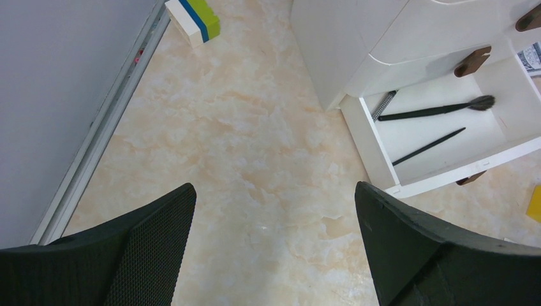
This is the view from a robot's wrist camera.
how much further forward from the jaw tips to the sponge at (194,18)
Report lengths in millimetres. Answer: 312 mm along the approach axis.
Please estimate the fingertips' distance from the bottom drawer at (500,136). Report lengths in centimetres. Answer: About 43.4 cm.
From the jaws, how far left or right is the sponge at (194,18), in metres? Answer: Estimate: 0.114 m left.
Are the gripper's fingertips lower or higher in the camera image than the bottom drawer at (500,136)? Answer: The gripper's fingertips are lower in the camera image.
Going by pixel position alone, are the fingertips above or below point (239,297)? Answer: The fingertips appear above point (239,297) in the image.
